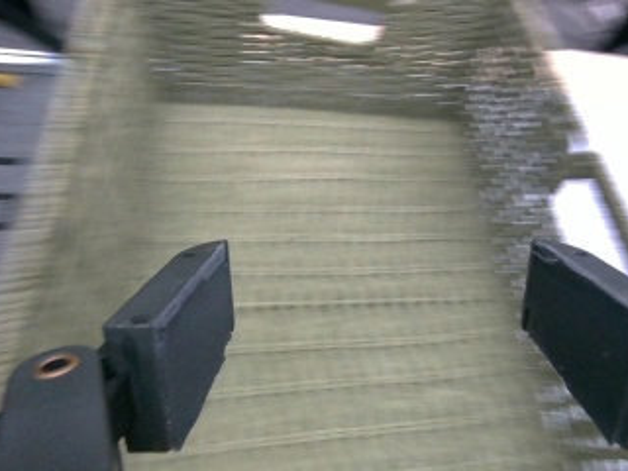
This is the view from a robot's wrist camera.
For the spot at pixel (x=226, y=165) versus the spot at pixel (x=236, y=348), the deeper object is the spot at pixel (x=226, y=165).
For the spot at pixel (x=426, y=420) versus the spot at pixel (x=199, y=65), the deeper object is the spot at pixel (x=199, y=65).
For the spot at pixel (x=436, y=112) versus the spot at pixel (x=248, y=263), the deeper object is the spot at pixel (x=436, y=112).
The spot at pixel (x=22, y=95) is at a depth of 115.2 cm.
